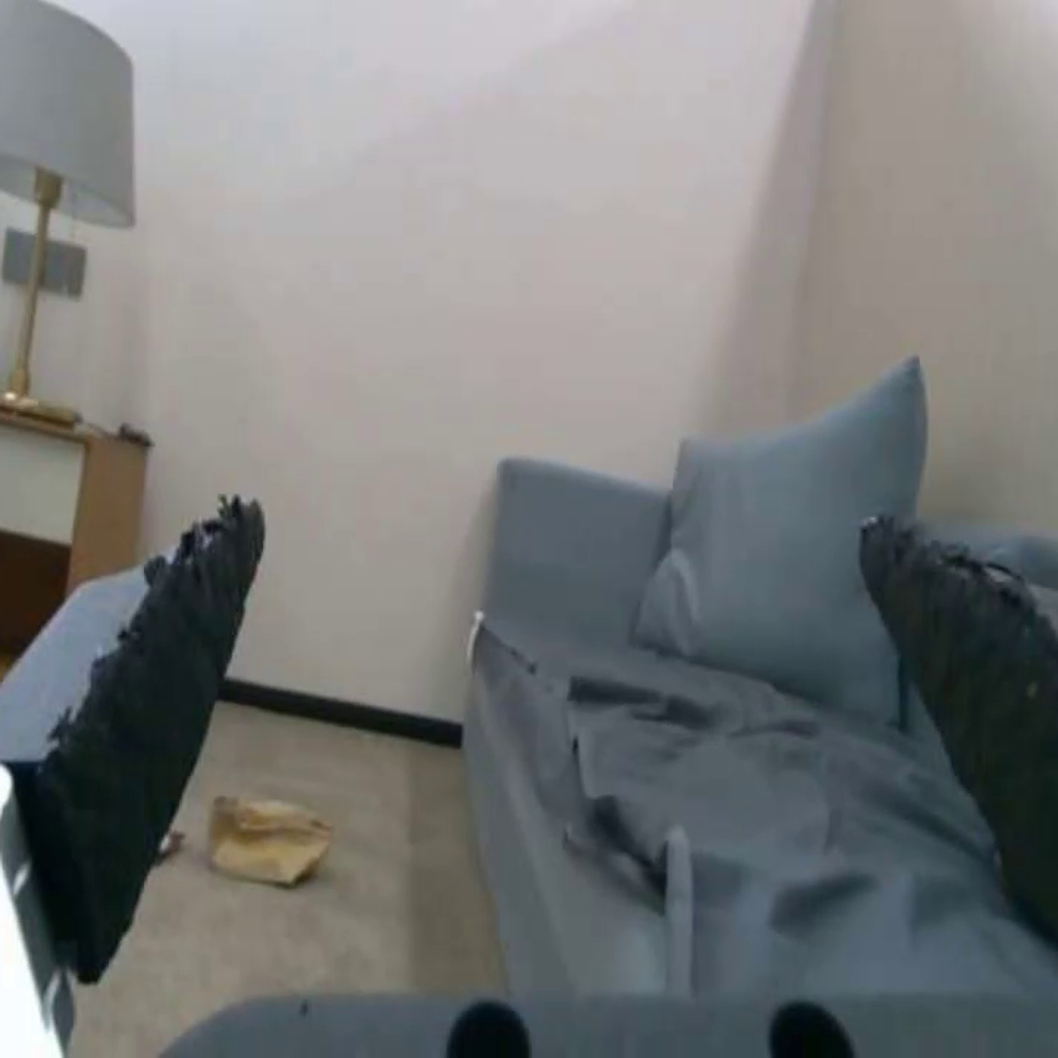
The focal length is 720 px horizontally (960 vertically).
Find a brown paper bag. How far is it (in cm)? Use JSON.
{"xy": [274, 842], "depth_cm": 108.4}
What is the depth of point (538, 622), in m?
1.702
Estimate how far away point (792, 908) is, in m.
0.408
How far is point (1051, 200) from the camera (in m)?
1.185
